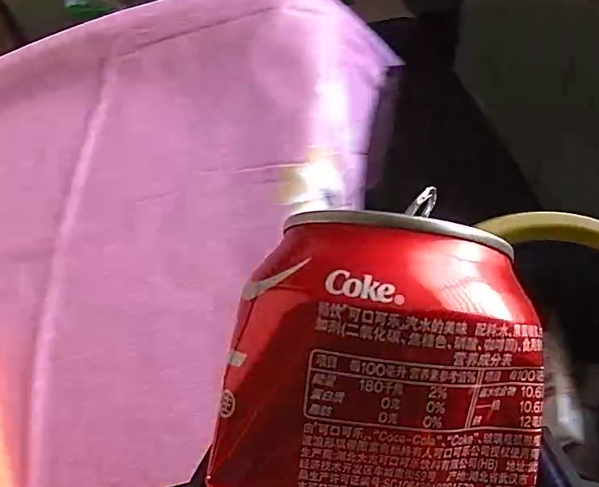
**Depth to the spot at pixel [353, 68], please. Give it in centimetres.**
37.1

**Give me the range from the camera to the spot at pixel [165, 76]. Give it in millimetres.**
343

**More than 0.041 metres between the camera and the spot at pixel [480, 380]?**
yes

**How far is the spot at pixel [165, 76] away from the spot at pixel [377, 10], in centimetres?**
131.0

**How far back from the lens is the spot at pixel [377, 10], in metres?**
1.450

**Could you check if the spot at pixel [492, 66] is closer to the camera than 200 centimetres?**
yes

